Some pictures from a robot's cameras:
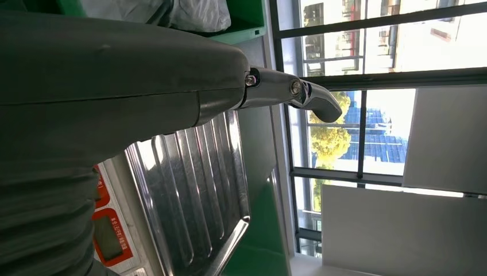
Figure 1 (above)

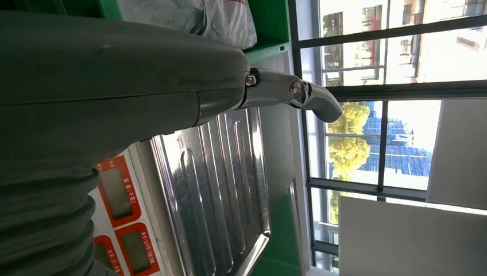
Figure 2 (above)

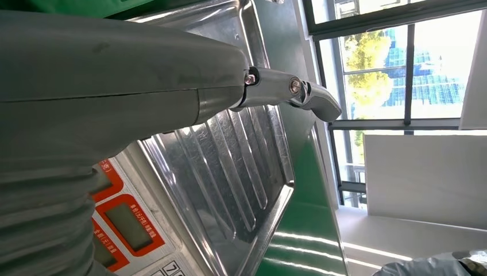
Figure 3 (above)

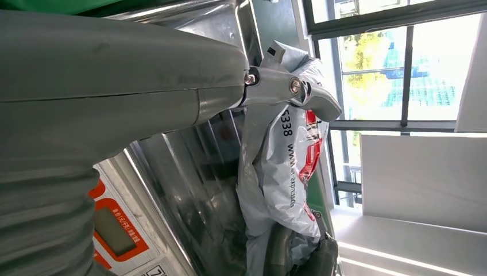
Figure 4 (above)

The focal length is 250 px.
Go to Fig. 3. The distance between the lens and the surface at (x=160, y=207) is 20.8 cm.
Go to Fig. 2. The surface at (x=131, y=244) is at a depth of 24.0 cm.
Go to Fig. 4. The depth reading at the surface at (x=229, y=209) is 30.3 cm.
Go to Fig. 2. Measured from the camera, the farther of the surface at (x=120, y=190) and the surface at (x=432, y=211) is the surface at (x=432, y=211).
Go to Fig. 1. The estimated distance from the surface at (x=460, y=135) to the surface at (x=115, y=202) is 309.4 cm.
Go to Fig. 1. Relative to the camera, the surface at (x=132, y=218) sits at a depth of 24.6 cm.
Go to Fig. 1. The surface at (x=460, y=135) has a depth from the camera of 238.4 cm.
